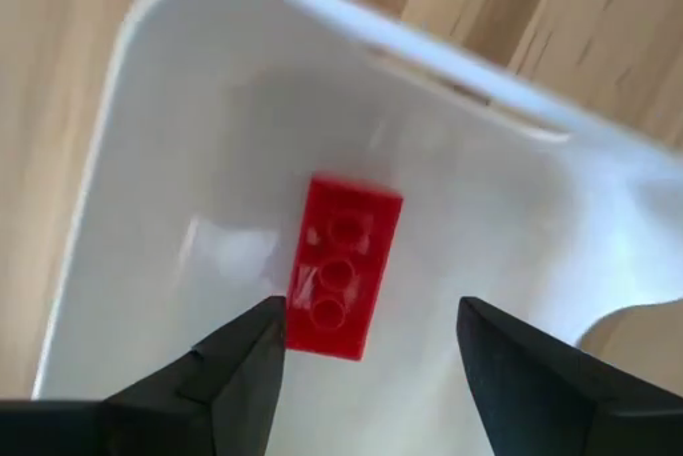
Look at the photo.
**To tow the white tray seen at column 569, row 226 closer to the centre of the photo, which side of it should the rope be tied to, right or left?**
Left.

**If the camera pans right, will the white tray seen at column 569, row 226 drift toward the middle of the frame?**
Yes.

